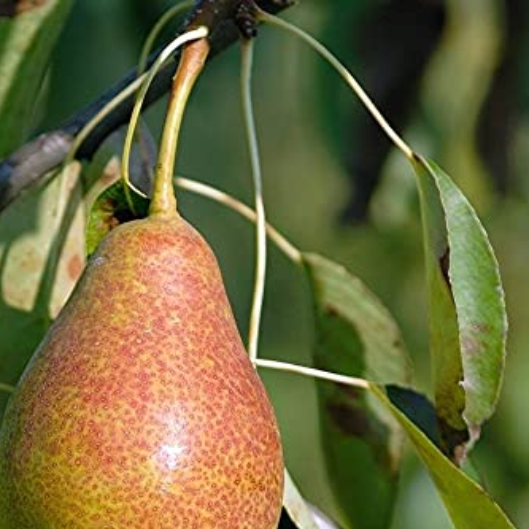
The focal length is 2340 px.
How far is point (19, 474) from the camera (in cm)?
48.5
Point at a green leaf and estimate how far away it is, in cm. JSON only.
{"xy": [348, 407], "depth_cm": 62.7}
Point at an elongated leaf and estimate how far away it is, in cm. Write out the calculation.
Position in the image: (461, 310)
Opposite edges: (436, 164), (461, 456)
Apparent size = √((461 − 436)² + (456 − 164)²) = 293 px
Actual size ≈ 6.6 cm
Depth = focal length × actual size / apparent size = 2340 × 6.6 / 293 = 52.7 cm
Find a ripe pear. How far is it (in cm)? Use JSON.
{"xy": [139, 445], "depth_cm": 47.8}
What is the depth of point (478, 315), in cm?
52.3
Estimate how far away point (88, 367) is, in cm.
48.8
